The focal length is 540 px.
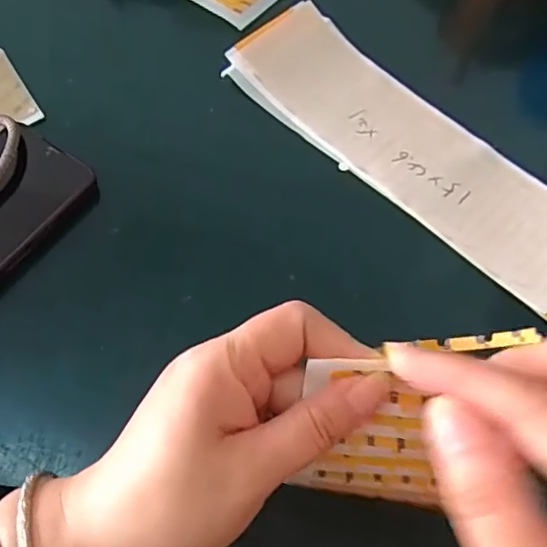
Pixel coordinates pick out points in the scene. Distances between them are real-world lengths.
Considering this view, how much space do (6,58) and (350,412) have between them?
372mm

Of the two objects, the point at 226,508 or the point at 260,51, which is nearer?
the point at 226,508

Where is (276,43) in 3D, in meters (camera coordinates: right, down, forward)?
(-0.003, -0.162, 0.428)

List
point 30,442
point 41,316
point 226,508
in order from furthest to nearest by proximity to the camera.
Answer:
point 41,316
point 30,442
point 226,508

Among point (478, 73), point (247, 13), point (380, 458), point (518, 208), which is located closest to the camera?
point (380, 458)

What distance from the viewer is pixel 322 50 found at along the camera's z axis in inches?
16.97

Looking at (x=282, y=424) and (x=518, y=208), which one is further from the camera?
(x=518, y=208)

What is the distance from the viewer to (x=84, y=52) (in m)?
0.419

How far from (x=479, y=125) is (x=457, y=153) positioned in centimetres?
23.3

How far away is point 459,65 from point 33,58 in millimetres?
378

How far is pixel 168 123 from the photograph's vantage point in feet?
1.295

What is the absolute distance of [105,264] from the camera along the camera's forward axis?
0.335 meters

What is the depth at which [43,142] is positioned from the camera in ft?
1.189

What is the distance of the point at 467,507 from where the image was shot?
0.544 ft

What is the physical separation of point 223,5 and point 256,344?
0.351 metres

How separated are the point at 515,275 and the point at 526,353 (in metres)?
0.180

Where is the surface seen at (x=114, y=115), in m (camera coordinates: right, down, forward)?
(-0.116, -0.110, 0.394)

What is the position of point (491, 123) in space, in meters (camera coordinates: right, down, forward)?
(0.209, -0.142, 0.611)

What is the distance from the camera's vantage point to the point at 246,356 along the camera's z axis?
19.0 cm

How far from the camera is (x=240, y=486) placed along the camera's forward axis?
172 millimetres

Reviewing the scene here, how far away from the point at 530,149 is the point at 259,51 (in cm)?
34.1

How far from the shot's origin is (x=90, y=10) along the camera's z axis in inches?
17.47

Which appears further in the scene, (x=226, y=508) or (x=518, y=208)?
(x=518, y=208)
